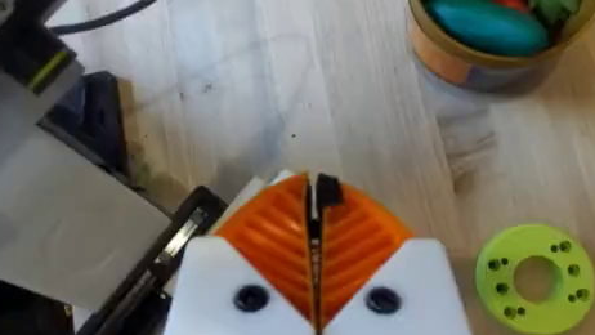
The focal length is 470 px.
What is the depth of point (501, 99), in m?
0.43
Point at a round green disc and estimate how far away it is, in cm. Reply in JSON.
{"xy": [549, 317], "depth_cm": 36.9}
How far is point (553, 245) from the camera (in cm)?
38.4
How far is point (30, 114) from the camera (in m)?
0.19
